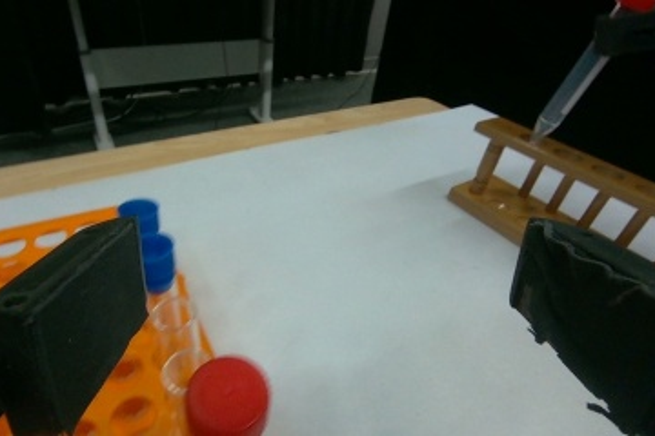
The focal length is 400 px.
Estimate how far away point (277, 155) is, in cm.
45.0
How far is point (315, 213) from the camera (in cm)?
36.7
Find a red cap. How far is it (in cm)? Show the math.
Pixel: (228, 391)
Opposite edges: (186, 396), (268, 396)
Apparent size = 268 - 186 = 82 px
Physical size: about 2.0 cm
Distance from the camera = focal length * physical size / apparent size = 400 * 2.0 / 82 = 9.8 cm
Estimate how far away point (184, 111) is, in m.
2.00
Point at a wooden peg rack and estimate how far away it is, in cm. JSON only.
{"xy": [504, 204], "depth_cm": 37.8}
